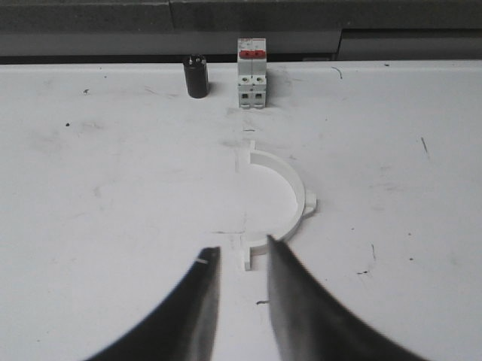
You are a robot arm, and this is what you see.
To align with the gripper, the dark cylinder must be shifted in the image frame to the right.
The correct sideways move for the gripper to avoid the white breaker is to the left.
